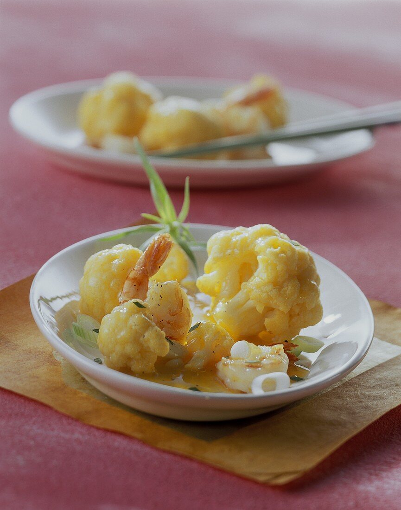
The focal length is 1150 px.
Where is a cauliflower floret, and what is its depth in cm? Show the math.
Pixel: (261, 283)
Endpoints: (208, 241), (313, 324)
Apparent span = √((313 - 208)² + (324 - 241)²) = 134 px
Real span ≈ 6.5 cm
Depth = focal length × real span / apparent span = 1150 × 6.5 / 134 = 55.8 cm
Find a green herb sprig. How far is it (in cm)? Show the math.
Pixel: (164, 213)
Endpoints: (135, 139), (197, 273)
Apparent span = √((197 - 135)² + (273 - 139)²) = 148 px
Real span ≈ 8.1 cm
Depth = focal length × real span / apparent span = 1150 × 8.1 / 148 = 62.9 cm
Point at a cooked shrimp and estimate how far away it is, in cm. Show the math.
Pixel: (146, 269)
Endpoints: (122, 304), (168, 234)
Apparent span = √((168 - 122)² + (304 - 234)²) = 84 px
Real span ≈ 4.0 cm
Depth = focal length × real span / apparent span = 1150 × 4.0 / 84 = 54.8 cm
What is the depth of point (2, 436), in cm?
49.5
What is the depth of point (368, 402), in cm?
54.3
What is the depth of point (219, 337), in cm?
53.3
